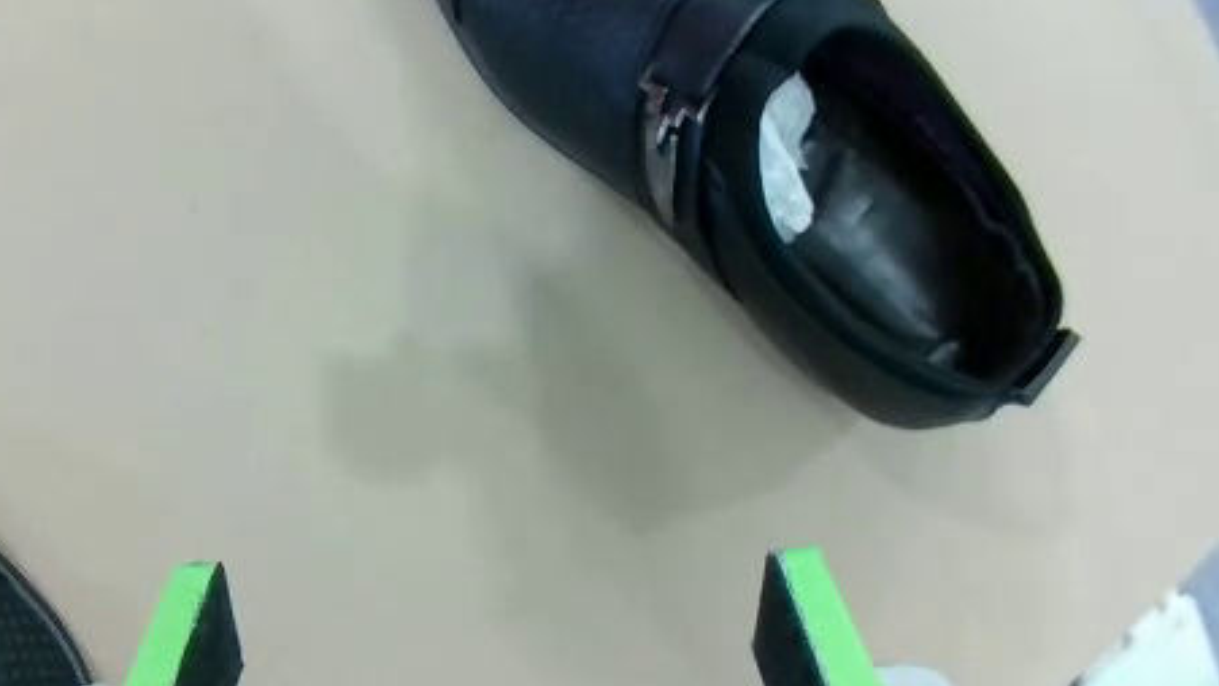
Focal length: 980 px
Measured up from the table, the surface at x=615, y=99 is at 5.8 centimeters.
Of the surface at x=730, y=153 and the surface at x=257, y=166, the surface at x=257, y=166 is lower.
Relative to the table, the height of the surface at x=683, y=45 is 8.1 centimeters.
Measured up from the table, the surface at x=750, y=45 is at 9.5 centimeters.
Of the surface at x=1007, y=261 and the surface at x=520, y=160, the surface at x=520, y=160 is lower.
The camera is 31.7 centimeters above the table.
